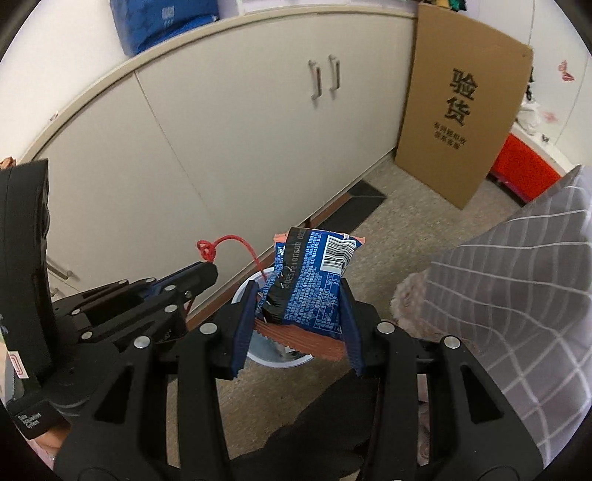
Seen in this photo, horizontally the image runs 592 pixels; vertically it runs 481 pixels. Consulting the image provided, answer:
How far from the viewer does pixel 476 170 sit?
0.704m

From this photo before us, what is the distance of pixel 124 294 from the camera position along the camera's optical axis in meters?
0.114

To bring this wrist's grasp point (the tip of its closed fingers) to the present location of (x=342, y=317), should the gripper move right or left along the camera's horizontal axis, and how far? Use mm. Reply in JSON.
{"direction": "right", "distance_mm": 19}

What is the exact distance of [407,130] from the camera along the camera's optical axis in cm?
87.1

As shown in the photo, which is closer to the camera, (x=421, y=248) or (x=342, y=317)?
(x=342, y=317)

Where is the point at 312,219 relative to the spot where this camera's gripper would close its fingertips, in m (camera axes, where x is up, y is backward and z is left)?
(0.068, -0.752, -0.059)

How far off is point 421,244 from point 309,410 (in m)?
0.760

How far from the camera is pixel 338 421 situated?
231 millimetres

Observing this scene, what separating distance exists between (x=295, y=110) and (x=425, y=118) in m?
0.626

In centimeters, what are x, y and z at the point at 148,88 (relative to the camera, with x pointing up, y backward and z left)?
(21.2, -24.2, 22.5)

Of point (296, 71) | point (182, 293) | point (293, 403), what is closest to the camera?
point (182, 293)

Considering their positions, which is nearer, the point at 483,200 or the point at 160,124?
the point at 160,124

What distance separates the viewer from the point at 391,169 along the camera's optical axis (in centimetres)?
104.4

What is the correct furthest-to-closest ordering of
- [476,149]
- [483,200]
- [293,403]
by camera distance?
[483,200] → [476,149] → [293,403]

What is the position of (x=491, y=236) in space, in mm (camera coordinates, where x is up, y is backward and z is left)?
(-11, -226, -264)

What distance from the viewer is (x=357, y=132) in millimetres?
718

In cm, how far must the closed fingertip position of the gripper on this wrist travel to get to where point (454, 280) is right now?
30.0

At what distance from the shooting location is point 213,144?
398mm

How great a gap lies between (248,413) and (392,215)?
3.082 feet

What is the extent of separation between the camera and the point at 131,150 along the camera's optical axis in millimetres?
284

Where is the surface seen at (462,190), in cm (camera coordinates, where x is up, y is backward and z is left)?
(16.9, -81.7, -74.4)

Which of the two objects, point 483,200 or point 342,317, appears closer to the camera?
point 342,317

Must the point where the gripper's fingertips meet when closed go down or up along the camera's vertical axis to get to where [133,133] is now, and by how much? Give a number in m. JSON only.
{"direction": "up", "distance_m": 0.187}

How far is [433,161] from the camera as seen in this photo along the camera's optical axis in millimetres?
862

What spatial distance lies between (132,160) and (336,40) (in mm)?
509

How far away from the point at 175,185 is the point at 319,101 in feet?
1.295

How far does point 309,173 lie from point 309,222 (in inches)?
9.78
